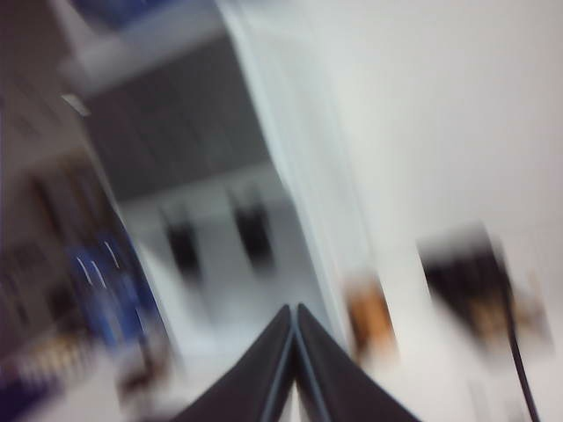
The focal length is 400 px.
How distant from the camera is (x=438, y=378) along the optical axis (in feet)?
1.358

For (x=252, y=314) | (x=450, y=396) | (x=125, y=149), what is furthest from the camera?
(x=252, y=314)

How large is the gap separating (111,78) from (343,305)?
0.362 m

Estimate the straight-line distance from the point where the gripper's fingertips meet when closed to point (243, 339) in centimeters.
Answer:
50.0

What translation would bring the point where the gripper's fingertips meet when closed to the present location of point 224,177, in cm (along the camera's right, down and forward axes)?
(-5.8, -7.3, 33.7)

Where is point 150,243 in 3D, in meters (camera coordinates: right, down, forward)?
(-0.175, 0.044, 0.517)

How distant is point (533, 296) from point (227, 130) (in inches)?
16.85

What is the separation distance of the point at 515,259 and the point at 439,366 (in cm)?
27.1

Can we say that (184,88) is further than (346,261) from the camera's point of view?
No

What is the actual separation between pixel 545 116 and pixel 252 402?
2.021ft

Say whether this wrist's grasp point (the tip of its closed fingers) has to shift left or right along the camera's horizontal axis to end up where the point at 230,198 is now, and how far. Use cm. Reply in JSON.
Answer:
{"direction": "left", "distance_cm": 5.2}

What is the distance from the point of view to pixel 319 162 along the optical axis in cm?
48.8

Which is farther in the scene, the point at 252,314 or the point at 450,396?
the point at 252,314

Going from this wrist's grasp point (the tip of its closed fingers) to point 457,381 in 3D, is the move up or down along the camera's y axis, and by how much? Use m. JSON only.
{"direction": "down", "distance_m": 0.134}

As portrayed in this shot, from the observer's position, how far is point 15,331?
189.7 centimetres

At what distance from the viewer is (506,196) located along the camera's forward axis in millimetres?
588

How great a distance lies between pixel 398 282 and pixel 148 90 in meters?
0.455

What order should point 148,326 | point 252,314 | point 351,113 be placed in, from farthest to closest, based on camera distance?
point 148,326
point 351,113
point 252,314

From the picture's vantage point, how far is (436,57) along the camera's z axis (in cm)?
56.4

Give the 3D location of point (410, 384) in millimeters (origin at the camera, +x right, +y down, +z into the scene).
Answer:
(129, 181, 418)

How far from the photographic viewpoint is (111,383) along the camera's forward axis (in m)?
0.603

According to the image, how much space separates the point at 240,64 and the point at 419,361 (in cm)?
36.6

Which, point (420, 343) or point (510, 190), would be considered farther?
point (510, 190)

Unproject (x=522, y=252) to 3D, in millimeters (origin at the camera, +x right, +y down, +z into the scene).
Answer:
(355, 64, 603)

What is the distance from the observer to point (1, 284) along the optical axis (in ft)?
6.250

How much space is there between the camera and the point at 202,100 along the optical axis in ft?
1.337

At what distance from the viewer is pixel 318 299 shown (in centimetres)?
45.7
